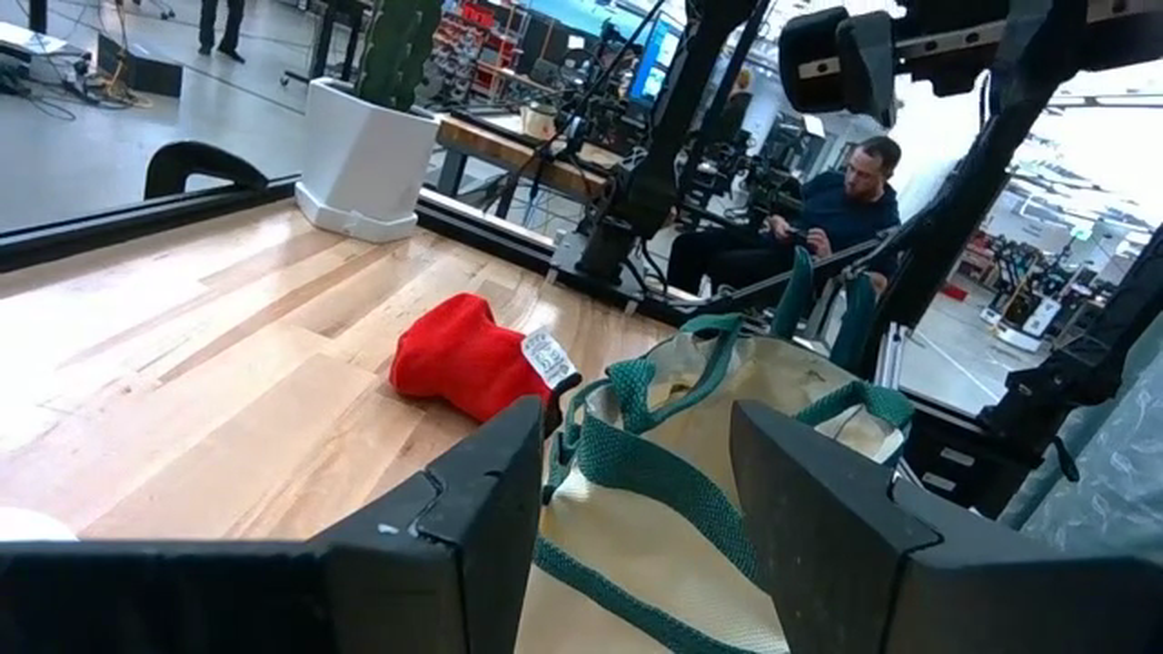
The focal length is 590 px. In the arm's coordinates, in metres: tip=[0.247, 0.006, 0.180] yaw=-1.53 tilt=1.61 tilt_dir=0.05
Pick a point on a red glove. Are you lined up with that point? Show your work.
Red glove: at (462, 364)
Spot straight below the gripper: below the image
Offset right in the image ≈ -0.054 m
Offset up in the image ≈ 0.272 m
Image right, in the arm's axes = (cos(yaw), sin(yaw)) = (cos(-1.53), sin(-1.53)) = (0.041, -0.999)
Image up, in the arm's axes = (-sin(yaw), cos(yaw)) = (0.999, 0.041)
Move = offset right × image right + offset up × image up = -0.054 × (0.041, -0.999) + 0.272 × (0.999, 0.041) = (0.270, 0.065) m
Target = tip + move = (0.247, 0.006) + (0.270, 0.065) = (0.517, 0.071) m
Distance to move = √(0.270² + 0.065²) = 0.278 m
Lined up (within 0.02 m)? 0.278 ≥ 0.02, so no
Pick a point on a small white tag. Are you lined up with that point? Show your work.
Small white tag: at (542, 351)
Spot straight below the gripper: below the image
Offset right in the image ≈ -0.007 m
Offset up in the image ≈ 0.270 m
Image right, in the arm's axes = (cos(yaw), sin(yaw)) = (cos(-1.53), sin(-1.53)) = (0.041, -0.999)
Image up, in the arm's axes = (-sin(yaw), cos(yaw)) = (0.999, 0.041)
Move = offset right × image right + offset up × image up = -0.007 × (0.041, -0.999) + 0.270 × (0.999, 0.041) = (0.269, 0.018) m
Target = tip + move = (0.247, 0.006) + (0.269, 0.018) = (0.516, 0.024) m
Distance to move = √(0.269² + 0.018²) = 0.270 m
Lined up (within 0.02 m)? 0.270 ≥ 0.02, so no
